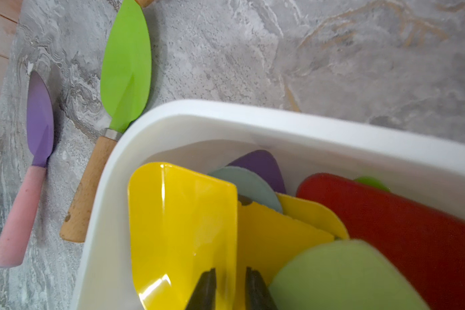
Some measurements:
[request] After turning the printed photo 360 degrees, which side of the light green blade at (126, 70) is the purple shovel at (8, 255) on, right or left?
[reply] Left.
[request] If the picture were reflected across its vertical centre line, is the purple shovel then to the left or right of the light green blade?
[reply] Right.
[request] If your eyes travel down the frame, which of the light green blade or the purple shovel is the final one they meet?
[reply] The purple shovel.
